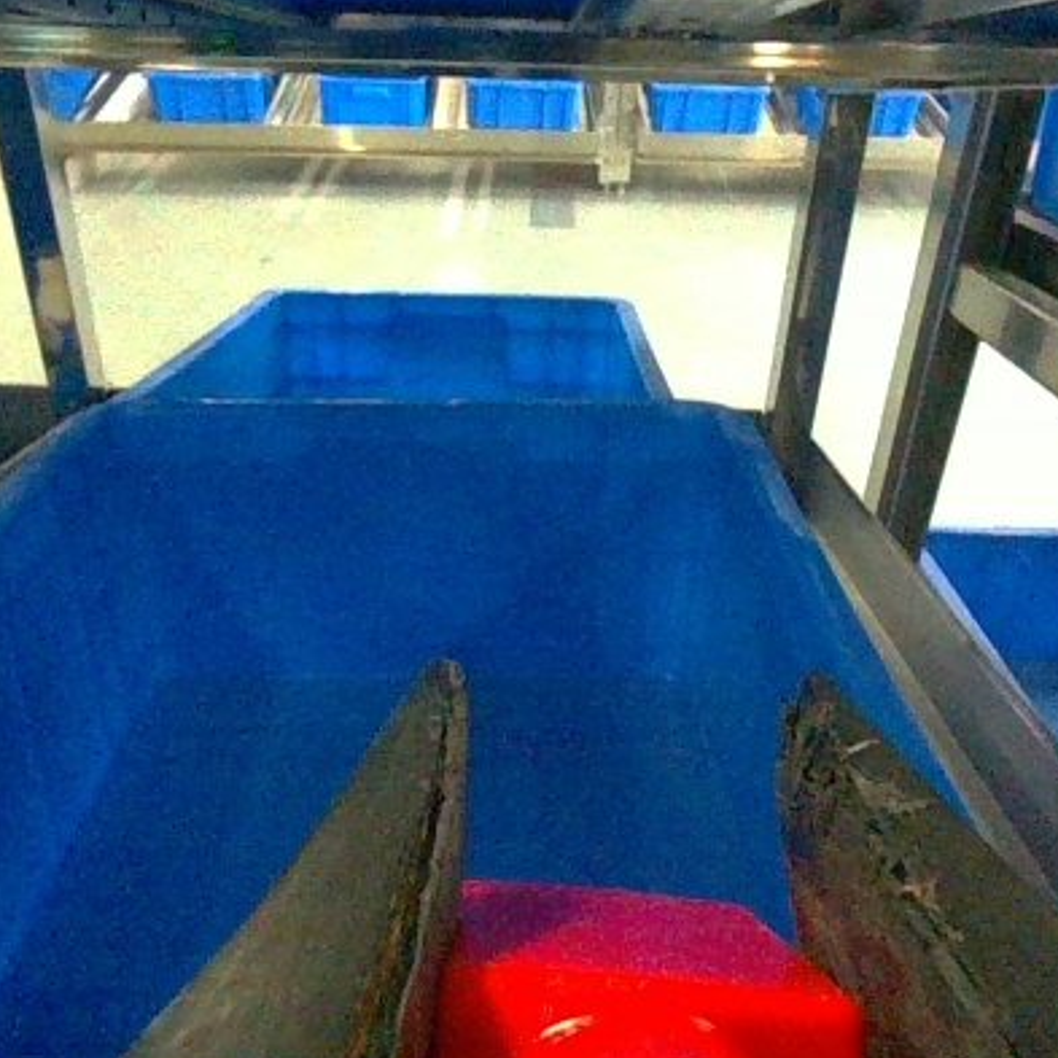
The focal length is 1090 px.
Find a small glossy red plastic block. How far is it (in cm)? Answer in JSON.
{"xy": [636, 1016], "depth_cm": 7.2}
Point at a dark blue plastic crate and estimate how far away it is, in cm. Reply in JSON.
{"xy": [176, 693], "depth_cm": 57.3}
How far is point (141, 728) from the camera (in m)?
0.549
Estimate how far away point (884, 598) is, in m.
0.664
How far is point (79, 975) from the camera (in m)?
0.421
